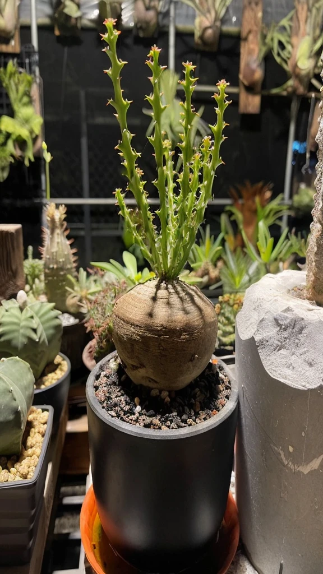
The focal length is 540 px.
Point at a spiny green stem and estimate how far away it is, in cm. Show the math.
Pixel: (169, 183)
Edge pixels: (153, 47), (176, 277)
Apparent span = sqrt((176 - 153)^2 + (277 - 47)^2) = 231 px
Physical span ≈ 17.0 cm
Depth = focal length * physical span / apparent span = 540 * 17.0 / 231 = 39.7 cm
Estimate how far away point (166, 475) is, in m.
0.385
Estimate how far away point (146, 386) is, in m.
0.428
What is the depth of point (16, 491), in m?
0.417
